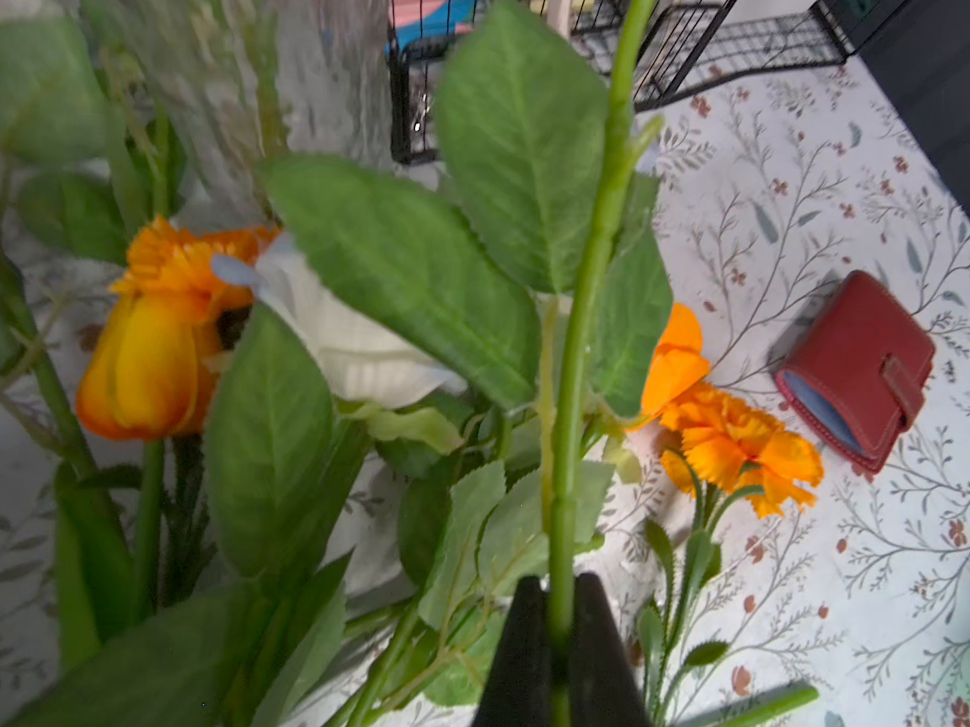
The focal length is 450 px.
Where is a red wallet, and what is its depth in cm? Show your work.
Position in the image: (853, 372)
Edges: (809, 329), (918, 411)
Apparent size = sqrt((918 - 809)^2 + (411 - 329)^2) = 136 px
True size ≈ 7.7 cm
Distance = focal length * true size / apparent size = 450 * 7.7 / 136 = 25.5 cm
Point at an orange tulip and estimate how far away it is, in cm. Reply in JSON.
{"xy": [146, 389], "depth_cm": 12.5}
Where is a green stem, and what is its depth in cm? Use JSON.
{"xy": [800, 695], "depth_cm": 21.6}
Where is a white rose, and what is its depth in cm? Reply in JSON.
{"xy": [373, 367], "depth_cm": 12.7}
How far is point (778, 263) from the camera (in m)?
0.30
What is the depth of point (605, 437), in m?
0.21
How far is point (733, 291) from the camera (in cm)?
28.0
